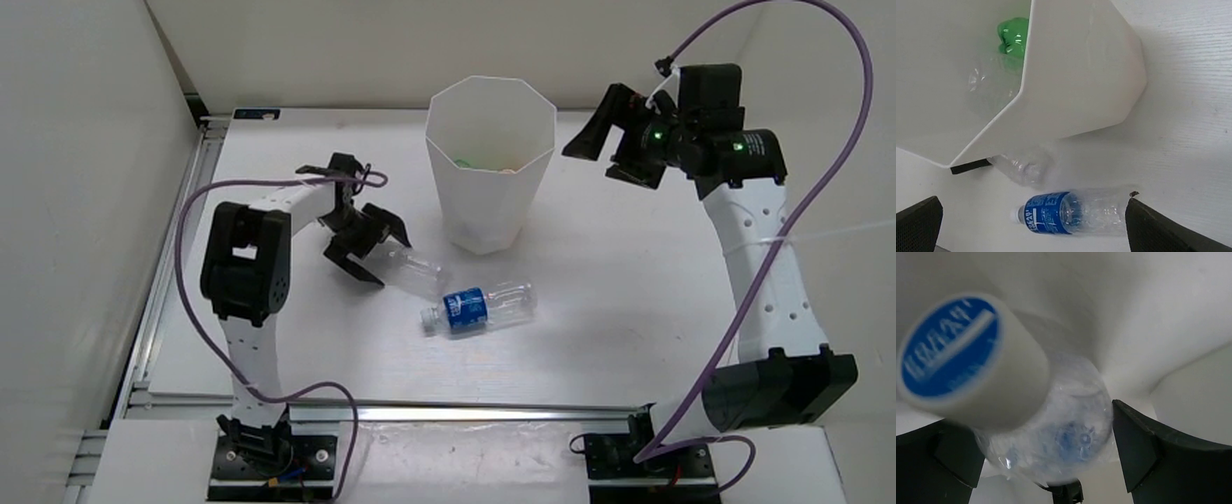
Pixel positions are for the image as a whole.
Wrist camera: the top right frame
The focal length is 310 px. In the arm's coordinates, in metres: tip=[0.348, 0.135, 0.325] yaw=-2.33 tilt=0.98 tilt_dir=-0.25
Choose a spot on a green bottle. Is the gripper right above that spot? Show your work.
Green bottle: at (1012, 35)
Going straight down, the gripper lands at: (1181, 167)
Error right in the image ≈ -0.168 m
Error up in the image ≈ 0.159 m
Image right, in the arm's axes = (cos(yaw), sin(yaw)) = (cos(-2.33), sin(-2.33)) = (-0.688, -0.725)
Image up, in the arm's axes = (-sin(yaw), cos(yaw)) = (0.725, -0.688)
Move = error right · image right + error up · image up = -0.168 · (-0.688, -0.725) + 0.159 · (0.725, -0.688) = (0.231, 0.012) m
Target = tip + move = (0.348, 0.135) + (0.231, 0.012) = (0.579, 0.147) m
Length of the move = √(0.231² + 0.012²) = 0.231 m
Lined up (within 0.02 m)? 0.231 ≥ 0.02, so no
